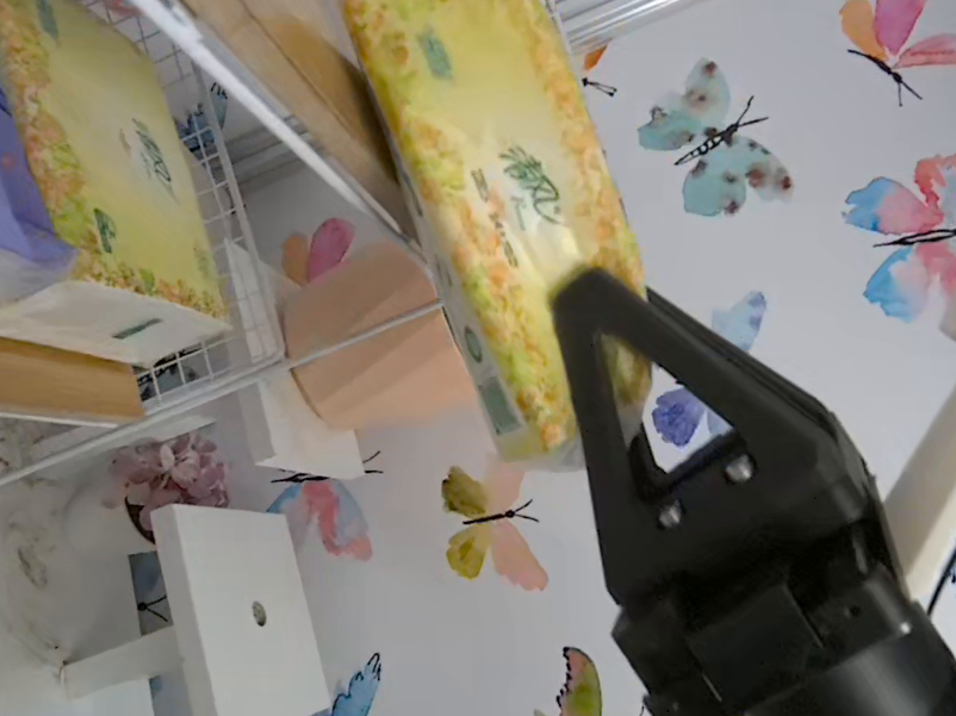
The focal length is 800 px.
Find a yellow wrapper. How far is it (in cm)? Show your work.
Location: (521, 219)
Endpoints: (421, 237), (608, 171)
Apparent span = sqrt((608 - 421)^2 + (237 - 171)^2) = 198 px
Real span ≈ 5.1 cm
Depth = focal length * real span / apparent span = 800 * 5.1 / 198 = 20.6 cm
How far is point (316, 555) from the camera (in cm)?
70.5
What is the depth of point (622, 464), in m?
0.194
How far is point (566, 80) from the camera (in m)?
0.209
